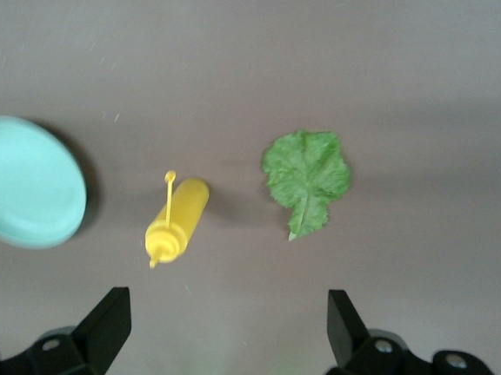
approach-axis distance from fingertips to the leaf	31.0 cm
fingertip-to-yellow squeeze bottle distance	21.6 cm
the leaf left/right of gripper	Right
